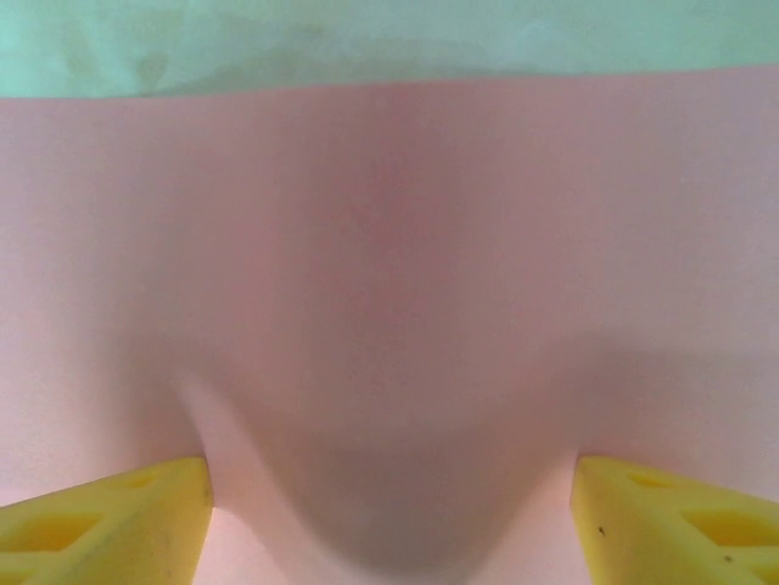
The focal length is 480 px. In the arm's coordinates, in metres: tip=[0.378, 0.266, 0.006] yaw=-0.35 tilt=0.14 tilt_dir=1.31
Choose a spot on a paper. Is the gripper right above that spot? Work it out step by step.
Paper: pixel (390, 244)
Spot straight below the gripper: (393, 478)
Gap right in the picture ≈ 0.000 m
Gap up in the picture ≈ 0.048 m
Picture right, in the arm's axes = (cos(yaw), sin(yaw)) = (cos(-0.35), sin(-0.35)) = (0.939, -0.343)
Picture up, in the arm's axes = (-sin(yaw), cos(yaw)) = (0.343, 0.939)
Move = gap right * picture right + gap up * picture up = 0.000 * (0.939, -0.343) + 0.048 * (0.343, 0.939) = (0.016, 0.045) m
Goal = tip + move = (0.378, 0.266) + (0.016, 0.045) = (0.394, 0.311) m
Length of the move = sqrt(0.016^2 + 0.045^2) = 0.048 m
Lined up (within 0.02 m)? 0.048 >= 0.02, so no
